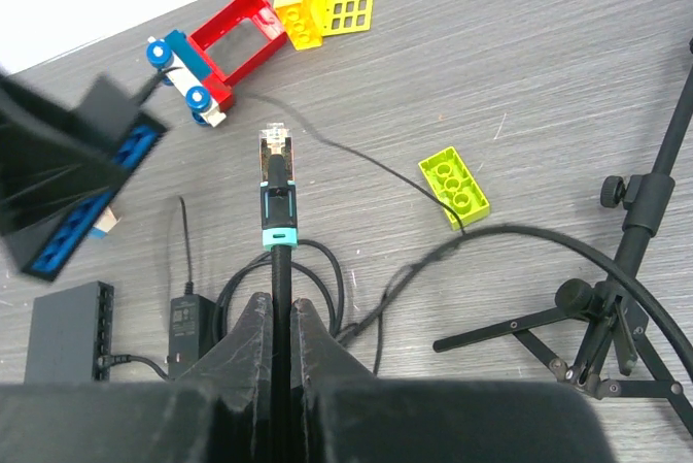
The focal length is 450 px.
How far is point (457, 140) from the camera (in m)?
0.401
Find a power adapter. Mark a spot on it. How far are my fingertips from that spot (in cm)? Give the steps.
Where the fingertips would meet: pixel (284, 307), depth ≈ 14.9 cm
Power adapter: pixel (191, 332), depth ≈ 39.3 cm
Ahead = object depth - fingertip depth = 39.3 - 14.9 = 24.4 cm
Right of the fingertips ≈ -8.7 cm
Down from the fingertips ≈ 5.2 cm
Total distance = sqrt(ahead^2 + right^2 + down^2) = sqrt(24.4^2 + (-8.7)^2 + 5.2^2) = 26.4 cm
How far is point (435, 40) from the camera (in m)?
0.444
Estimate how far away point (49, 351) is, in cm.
48.2
